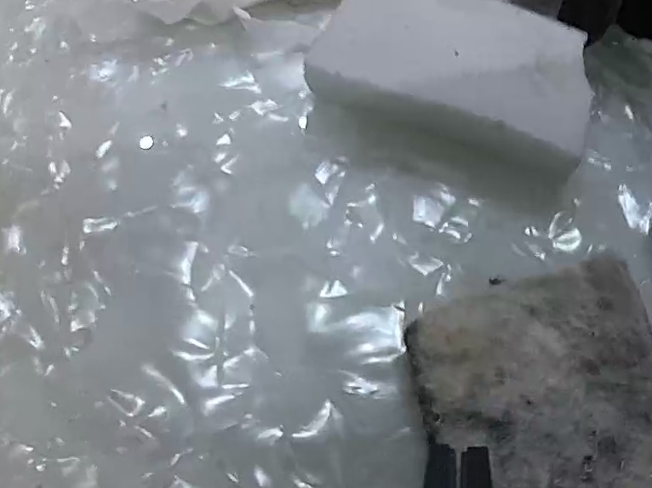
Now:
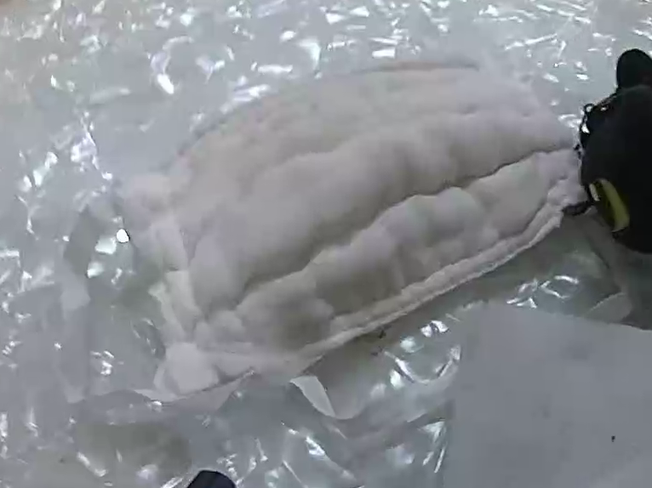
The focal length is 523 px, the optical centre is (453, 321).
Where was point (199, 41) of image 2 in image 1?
out of view
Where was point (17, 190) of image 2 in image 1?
out of view
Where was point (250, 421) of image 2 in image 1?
[191, 40]
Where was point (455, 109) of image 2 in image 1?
out of view
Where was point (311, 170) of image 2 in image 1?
out of view
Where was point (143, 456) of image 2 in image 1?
[106, 57]
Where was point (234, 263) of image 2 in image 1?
out of view
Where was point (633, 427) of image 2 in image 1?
[479, 53]
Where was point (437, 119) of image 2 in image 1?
out of view
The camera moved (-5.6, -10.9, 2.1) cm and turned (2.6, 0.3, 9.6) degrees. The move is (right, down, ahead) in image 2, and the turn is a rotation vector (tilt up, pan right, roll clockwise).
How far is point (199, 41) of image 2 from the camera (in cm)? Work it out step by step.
Match in image 1: out of view, so can't triangulate
Estimated depth ≈ 19.0 cm
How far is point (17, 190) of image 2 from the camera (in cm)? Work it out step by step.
Match in image 1: out of view, so can't triangulate
Estimated depth ≈ 14.7 cm
